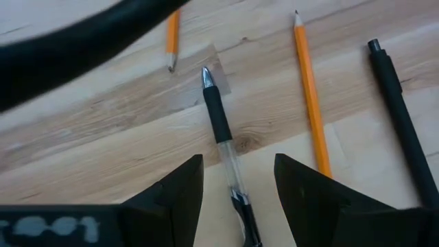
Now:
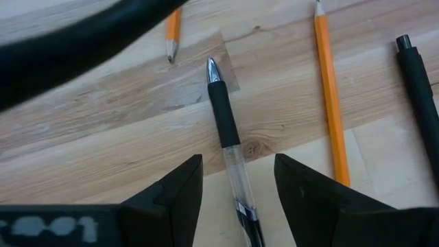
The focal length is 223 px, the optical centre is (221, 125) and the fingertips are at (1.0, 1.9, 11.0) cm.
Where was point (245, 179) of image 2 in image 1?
[237, 169]
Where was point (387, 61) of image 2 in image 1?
[361, 63]
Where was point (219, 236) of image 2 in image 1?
[217, 220]
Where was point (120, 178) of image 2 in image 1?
[132, 172]
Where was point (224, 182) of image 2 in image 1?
[220, 173]
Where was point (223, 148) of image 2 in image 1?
[217, 143]
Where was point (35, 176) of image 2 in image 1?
[60, 173]
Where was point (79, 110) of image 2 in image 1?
[94, 116]
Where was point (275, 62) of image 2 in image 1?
[261, 68]
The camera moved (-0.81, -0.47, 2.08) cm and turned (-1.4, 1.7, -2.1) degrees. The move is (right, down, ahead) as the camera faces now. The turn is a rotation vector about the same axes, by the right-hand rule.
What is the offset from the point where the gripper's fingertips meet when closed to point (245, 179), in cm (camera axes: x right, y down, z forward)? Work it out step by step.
Same point in image 1: (237, 169)
Lens distortion: small
Corrected for the turn = (237, 169) rotated by (1.4, -1.7, 2.1) degrees = (229, 164)
Parallax in x = 229 − 245 = -16 px
Pixels from centre = 229 − 221 = 8 px
Depth = (focal length × move right − pixels from centre × move ahead) ÷ parallax = (223 × (-0.81) − 8 × 2.08) ÷ (-16) = (-180.63 − 16.64) ÷ (-16) = -197.27 ÷ (-16) = 12.3 cm
Right of the camera = (x − centre x) × depth ÷ focal length = (245 − 221) × 12.3 ÷ 223 = 1.3 cm
Down from the camera = (y − centre y) × depth ÷ focal length = (179 − 125) × 12.3 ÷ 223 = 3.0 cm
Offset = (right, down, depth) − fingertips = (1.3, 3.0, 12.3) − (1.0, 1.9, 11.0) = (0.3, 1.1, 1.3) cm
If I closed now, would that point be between the fingertips? maybe
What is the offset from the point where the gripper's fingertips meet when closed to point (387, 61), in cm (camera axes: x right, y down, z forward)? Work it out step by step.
Same point in image 1: (361, 63)
Lens distortion: small
Corrected for the turn = (361, 63) rotated by (1.4, -1.7, 2.1) degrees = (355, 63)
Parallax in x = 355 − 387 = -32 px
Pixels from centre = 355 − 221 = 134 px
Depth = (focal length × move right − pixels from centre × move ahead) ÷ parallax = (223 × (-0.81) − 134 × 2.08) ÷ (-32) = (-180.63 − 278.72) ÷ (-32) = -459.35 ÷ (-32) = 14.4 cm
Right of the camera ≈ 10.9 cm
Down from the camera ≈ -4.2 cm
Offset = (right, down, depth) − fingertips = (10.9, -4.2, 14.4) − (1.0, 1.9, 11.0) = (9.9, -6.1, 3.4) cm
If I closed now, would that point be between the fingertips? no
